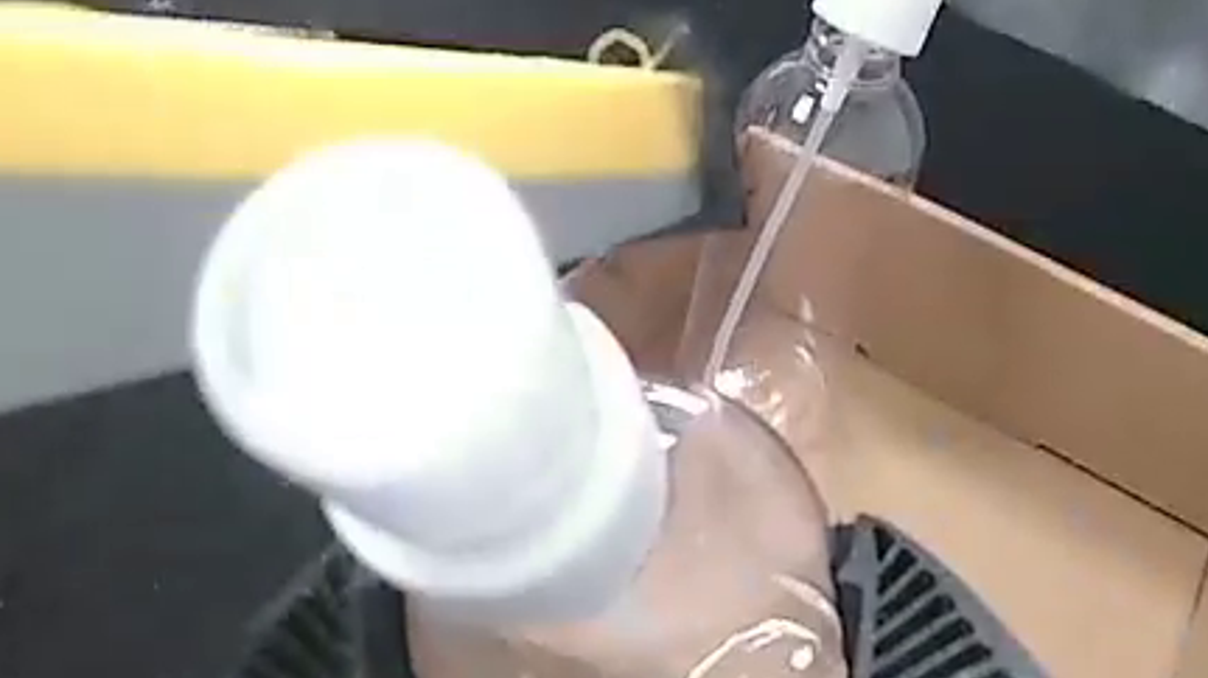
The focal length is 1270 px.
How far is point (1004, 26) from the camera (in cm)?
44.5
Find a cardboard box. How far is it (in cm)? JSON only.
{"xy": [1114, 472], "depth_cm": 31.0}
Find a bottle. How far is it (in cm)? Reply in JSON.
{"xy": [601, 542], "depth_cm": 10.6}
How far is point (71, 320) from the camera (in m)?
0.074
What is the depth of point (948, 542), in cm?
29.3
